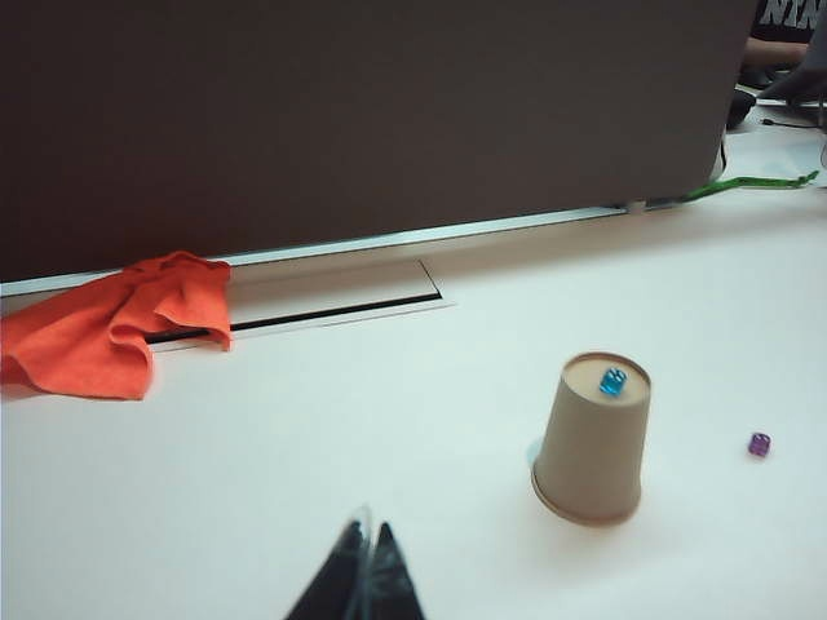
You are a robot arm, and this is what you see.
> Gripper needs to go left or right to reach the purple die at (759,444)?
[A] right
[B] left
[A]
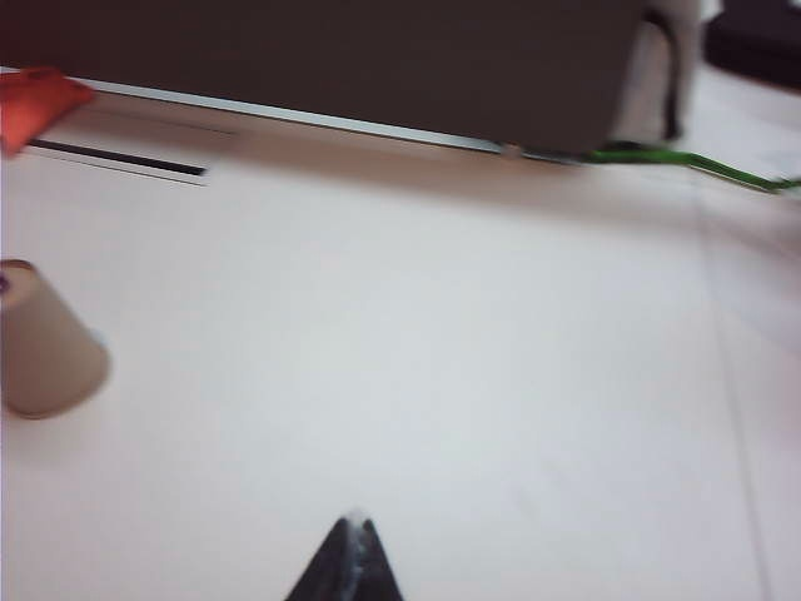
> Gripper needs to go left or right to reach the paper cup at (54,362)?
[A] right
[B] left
[B]
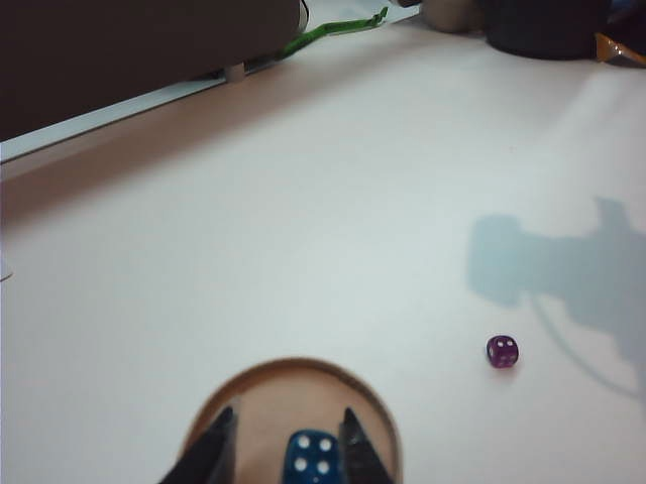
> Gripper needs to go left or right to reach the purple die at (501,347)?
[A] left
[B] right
[B]
